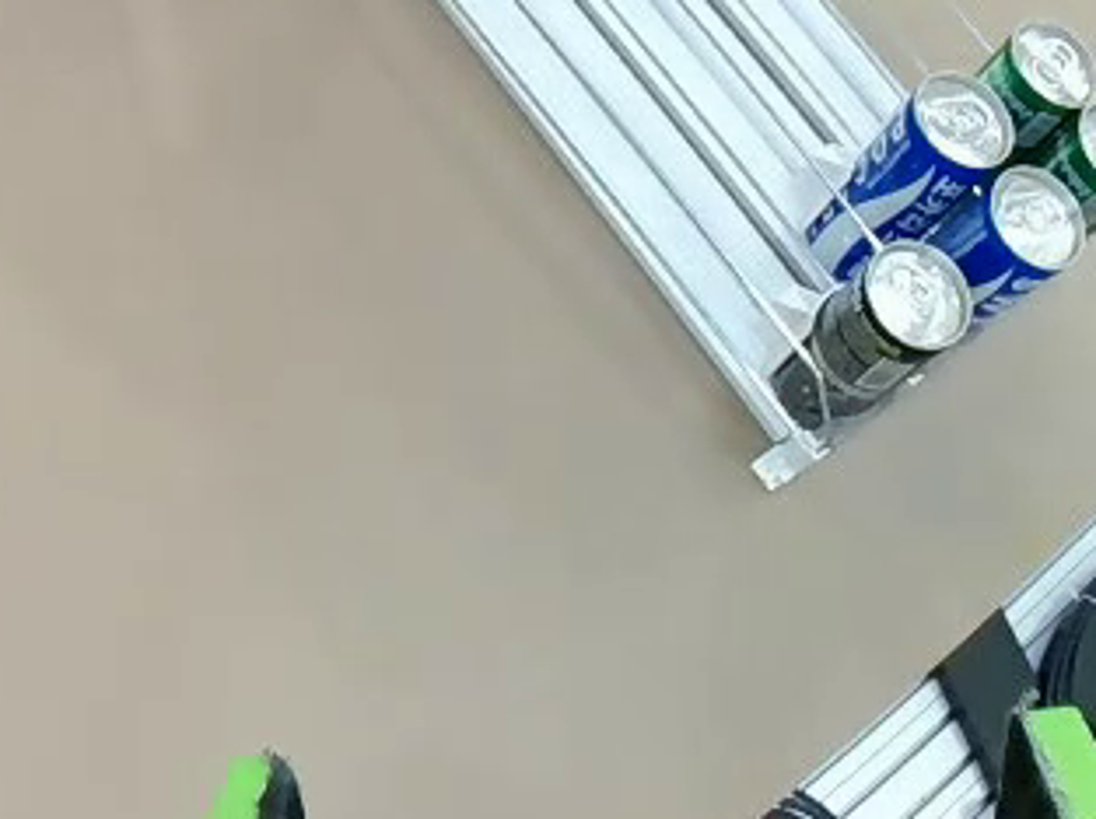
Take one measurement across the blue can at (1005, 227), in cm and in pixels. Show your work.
True size ≈ 4.7 cm
Edges: (983, 194), (1041, 282)
Size in pixels = √((1041 - 983)² + (282 - 194)²) = 105 px
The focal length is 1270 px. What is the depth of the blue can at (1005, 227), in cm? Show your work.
Depth = focal length · true size / size in pixels = 1270 · 4.7 / 105 = 56.8 cm
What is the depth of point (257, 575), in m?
0.55
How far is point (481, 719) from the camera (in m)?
0.55
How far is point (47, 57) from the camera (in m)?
0.61
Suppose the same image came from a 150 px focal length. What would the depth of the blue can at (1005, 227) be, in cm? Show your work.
Depth = focal length · true size / size in pixels = 150 · 4.7 / 105 = 6.7 cm
